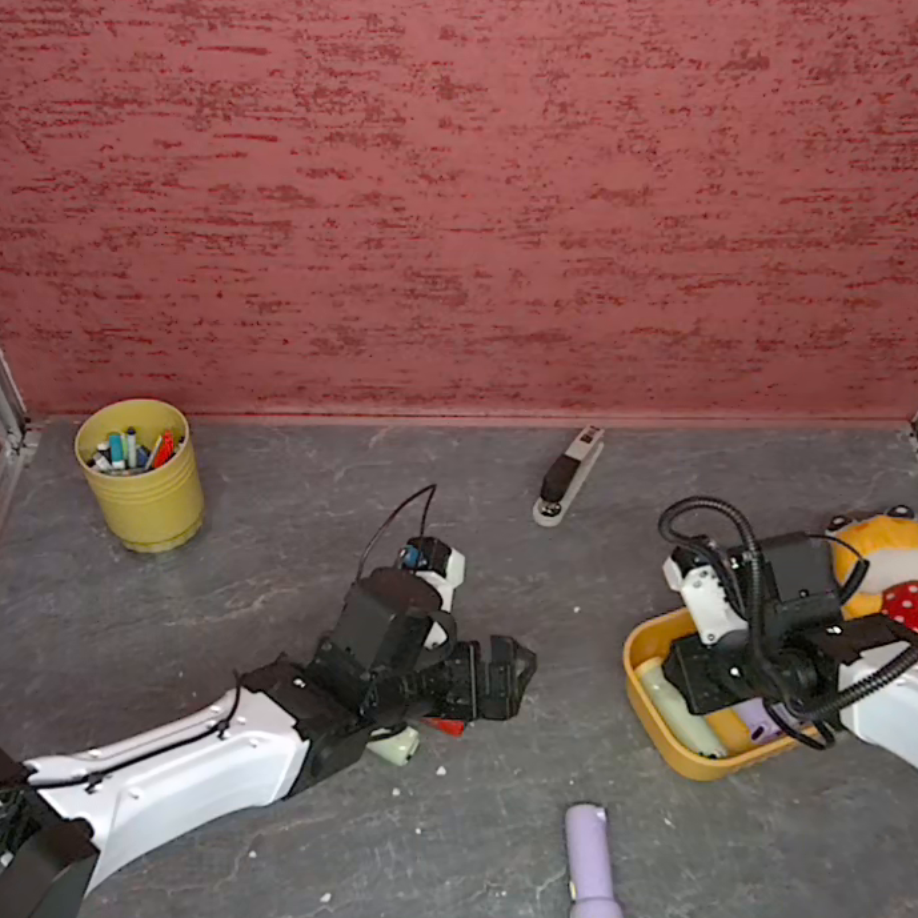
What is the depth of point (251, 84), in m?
0.918
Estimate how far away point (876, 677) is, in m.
0.566
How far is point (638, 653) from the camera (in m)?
0.953
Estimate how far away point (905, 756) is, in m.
0.597
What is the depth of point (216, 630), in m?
1.039
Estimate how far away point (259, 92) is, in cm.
92.2
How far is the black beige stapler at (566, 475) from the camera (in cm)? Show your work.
Real size ~ 13.9 cm
Opposite edges: (541, 525), (591, 425)
Apparent size = sqrt((591 - 541)**2 + (525 - 425)**2) = 112 px
Focal length ~ 960 px
Distance from the camera = focal length * real size / apparent size = 960 * 13.9 / 112 = 119.1 cm
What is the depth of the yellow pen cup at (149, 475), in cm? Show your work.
Real size ~ 17.3 cm
Opposite edges: (117, 401), (181, 549)
Apparent size = sqrt((181 - 117)**2 + (549 - 401)**2) = 161 px
Distance from the camera = focal length * real size / apparent size = 960 * 17.3 / 161 = 103.2 cm
